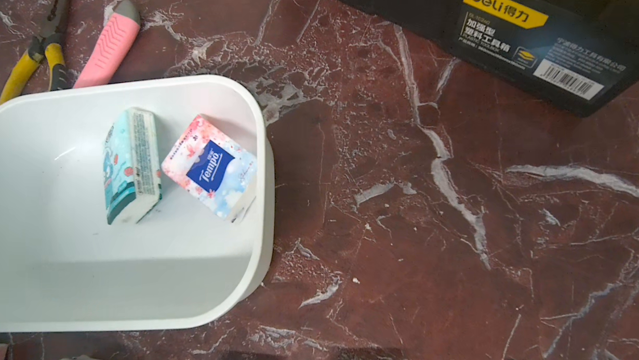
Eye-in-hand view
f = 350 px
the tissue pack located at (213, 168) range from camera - 27.6 centimeters
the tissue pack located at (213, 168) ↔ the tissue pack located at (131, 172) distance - 5.9 centimeters
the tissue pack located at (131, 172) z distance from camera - 26.4 centimeters
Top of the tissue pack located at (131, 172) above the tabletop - 5.1 centimeters
